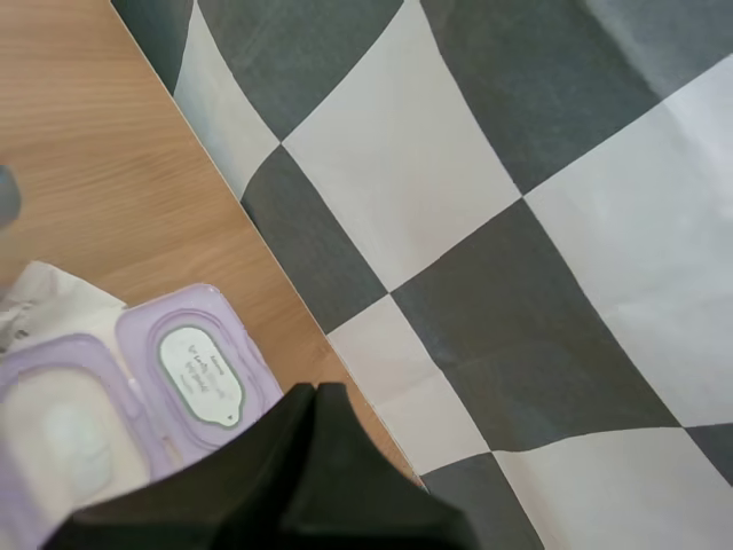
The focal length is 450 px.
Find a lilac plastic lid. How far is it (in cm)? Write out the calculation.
Location: (207, 383)
Edges: (143, 397), (247, 333)
Size in the image = √((247 - 143)² + (397 - 333)²) = 122 px
Physical size ≈ 7.1 cm
Depth = focal length × physical size / size in the image = 450 × 7.1 / 122 = 26.2 cm
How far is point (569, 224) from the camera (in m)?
0.244
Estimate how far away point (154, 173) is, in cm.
38.0
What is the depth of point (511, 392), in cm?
32.3
